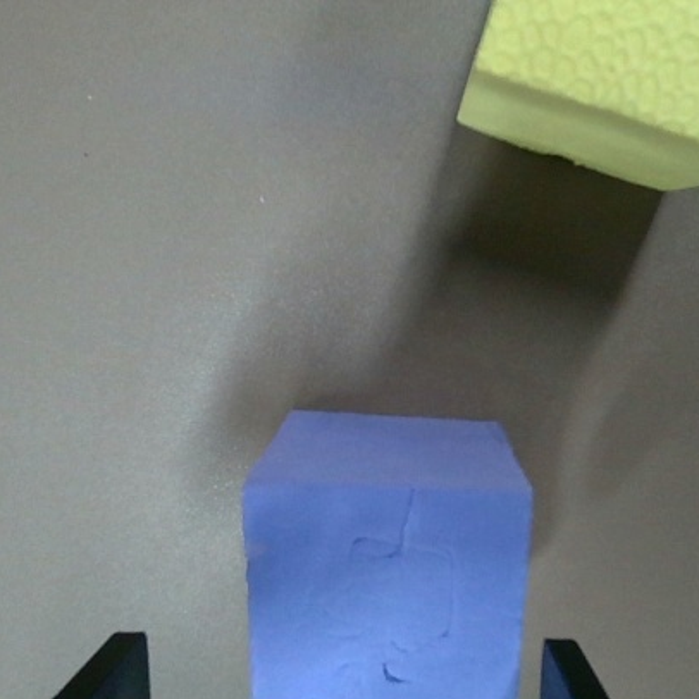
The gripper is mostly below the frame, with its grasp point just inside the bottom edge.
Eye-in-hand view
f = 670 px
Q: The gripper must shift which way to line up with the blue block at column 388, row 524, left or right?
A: right
